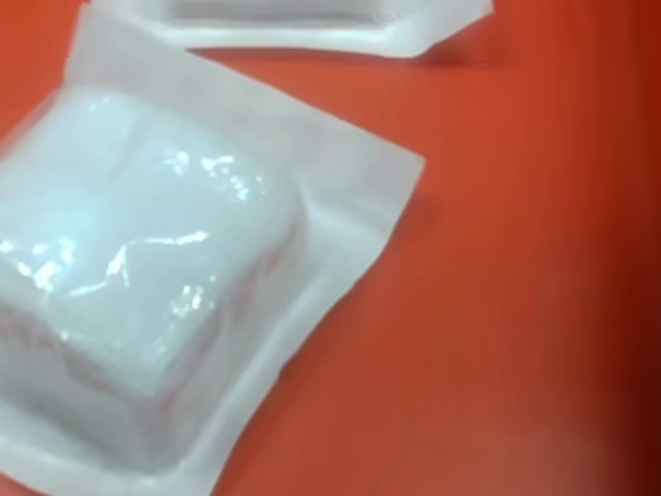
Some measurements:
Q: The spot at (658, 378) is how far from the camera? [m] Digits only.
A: 0.199
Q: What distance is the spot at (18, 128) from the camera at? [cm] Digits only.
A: 23.4
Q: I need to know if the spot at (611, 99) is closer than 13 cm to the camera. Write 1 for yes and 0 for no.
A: 0
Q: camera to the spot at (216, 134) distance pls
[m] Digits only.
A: 0.199
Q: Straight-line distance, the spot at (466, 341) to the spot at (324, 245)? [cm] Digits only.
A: 3.0
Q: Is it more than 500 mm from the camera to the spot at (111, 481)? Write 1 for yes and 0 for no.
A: 0
